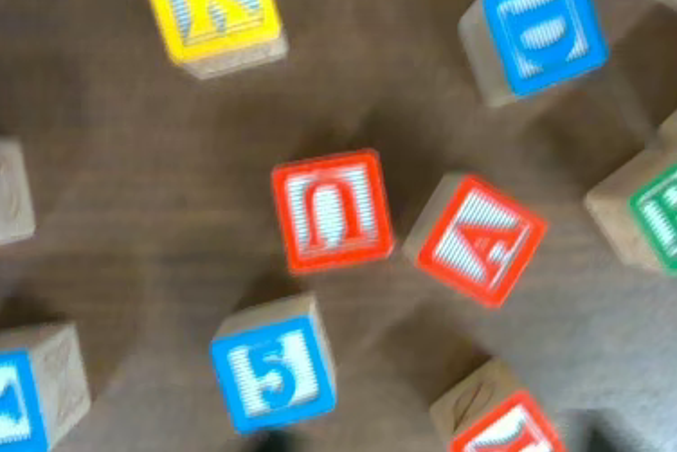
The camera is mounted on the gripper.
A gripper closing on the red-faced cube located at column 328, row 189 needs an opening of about three centimetres.
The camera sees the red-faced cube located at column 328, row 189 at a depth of sixteen centimetres.
